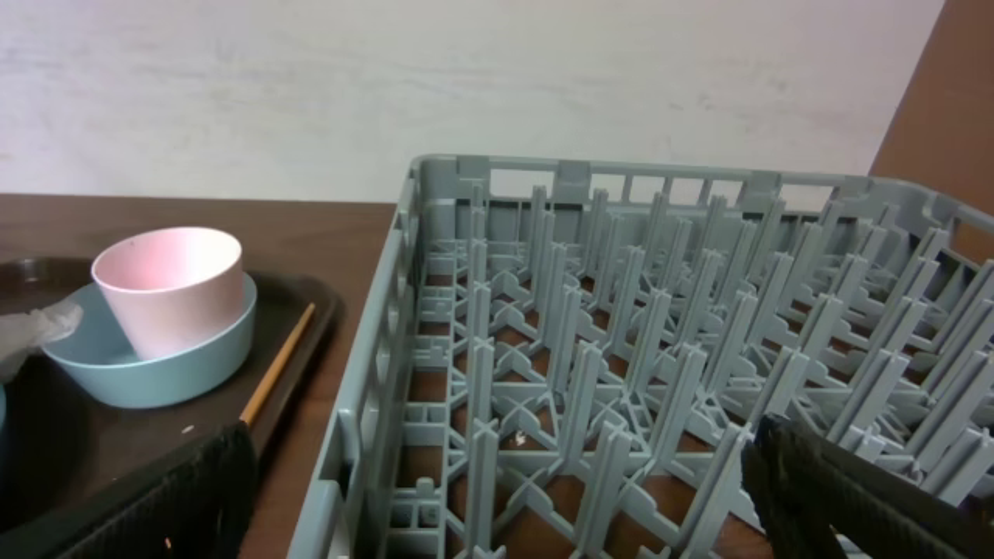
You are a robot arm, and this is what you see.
[request] How far must I push the gripper forward so the fingertips line up with the grey rack @ x=622, y=312 in millimetres?
[reply] 245 millimetres along the approach axis.
